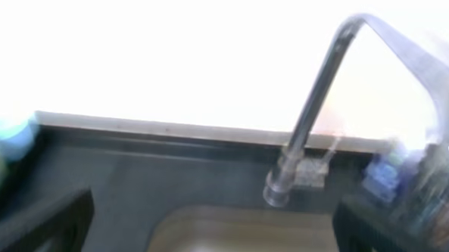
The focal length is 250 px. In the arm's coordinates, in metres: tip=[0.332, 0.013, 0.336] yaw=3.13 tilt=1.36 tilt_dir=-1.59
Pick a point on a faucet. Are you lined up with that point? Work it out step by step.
Faucet: pixel (316, 93)
Spot straight below the gripper: below the picture
Offset right in the picture ≈ 0.141 m
Offset up in the picture ≈ 0.229 m
Picture right, in the arm's axes = (cos(yaw), sin(yaw)) = (cos(3.13), sin(3.13)) = (-1.000, 0.012)
Picture up, in the arm's axes = (-sin(yaw), cos(yaw)) = (-0.012, -1.000)
Move = offset right · picture right + offset up · picture up = 0.141 · (-1.000, 0.012) + 0.229 · (-0.012, -1.000) = (-0.144, -0.227) m
Target = tip + move = (0.332, 0.013) + (-0.144, -0.227) = (0.188, -0.214) m
Length of the move = √((-0.144)² + (-0.227)²) = 0.269 m
Lined up (within 0.02 m)? 0.269 ≥ 0.02, so no
